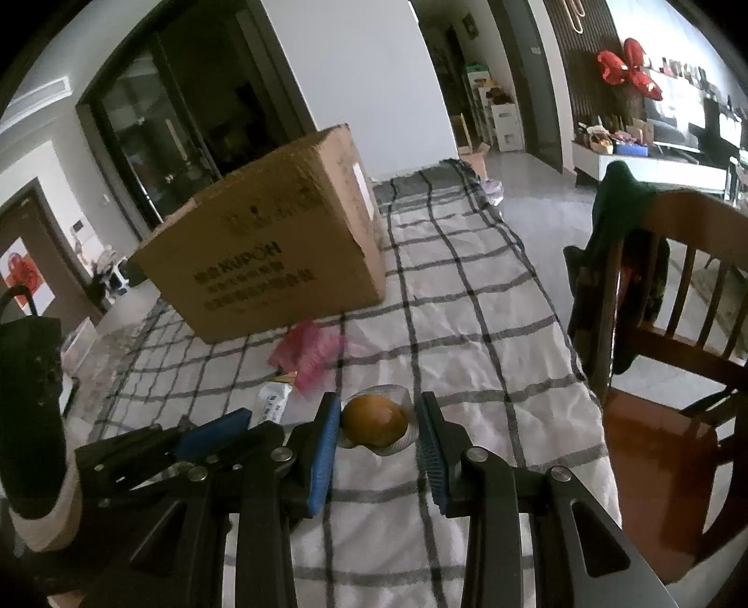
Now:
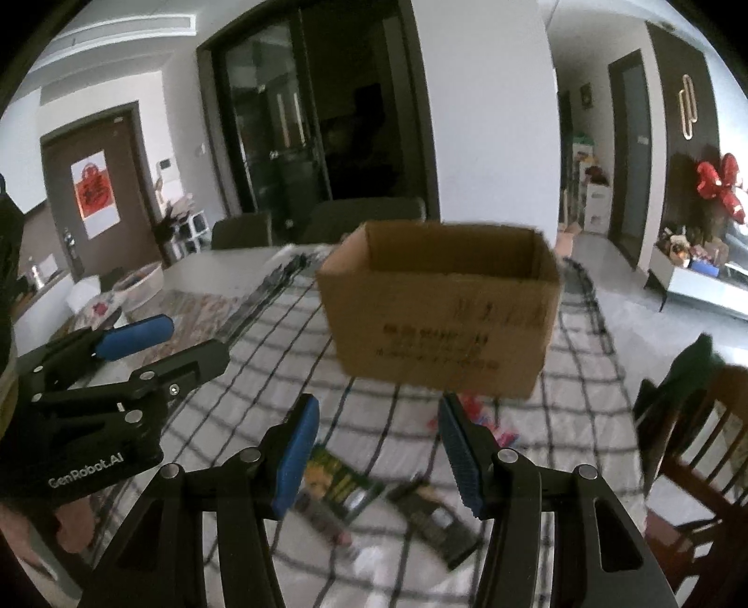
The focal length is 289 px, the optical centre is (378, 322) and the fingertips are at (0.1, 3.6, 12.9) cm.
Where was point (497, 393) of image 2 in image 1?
[340, 308]
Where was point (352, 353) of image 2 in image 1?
[196, 320]
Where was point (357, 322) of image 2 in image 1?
[178, 285]
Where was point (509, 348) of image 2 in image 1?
[306, 245]
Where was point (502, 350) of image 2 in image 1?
[301, 251]
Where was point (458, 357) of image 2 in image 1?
[267, 279]
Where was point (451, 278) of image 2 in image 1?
[206, 198]
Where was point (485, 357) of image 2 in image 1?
[291, 269]
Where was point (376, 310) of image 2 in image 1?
[181, 266]
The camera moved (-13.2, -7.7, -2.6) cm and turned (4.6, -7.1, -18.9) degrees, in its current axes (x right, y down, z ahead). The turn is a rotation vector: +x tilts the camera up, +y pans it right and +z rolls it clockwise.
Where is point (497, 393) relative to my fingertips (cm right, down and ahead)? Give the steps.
Same point in image 1: (340, 308)
Lens distortion: too large to triangulate
Depth by eye: about 29.2 cm
Right of the camera: about 13.1 cm
Down from the camera: about 7.8 cm
From the fingertips = (right, down, depth) - fingertips = (13.1, 7.8, 29.2) - (0.1, 3.6, 12.9) = (13.0, 4.2, 16.3) cm
Between the fingers? no
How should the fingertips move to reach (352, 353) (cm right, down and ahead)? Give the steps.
Same point in image 1: (196, 320)
Lens distortion: too large to triangulate
Depth by eye: about 33.0 cm
Right of the camera = (x - centre x) * depth / focal length = (352 - 378) * 33.0 / 289 = -3.0 cm
Down from the camera = (y - centre y) * depth / focal length = (353 - 322) * 33.0 / 289 = 3.5 cm
From the fingertips = (right, down, depth) - fingertips = (-3.0, 3.5, 33.0) - (0.1, 3.6, 12.9) = (-3.1, -0.1, 20.1) cm
Between the fingers? no
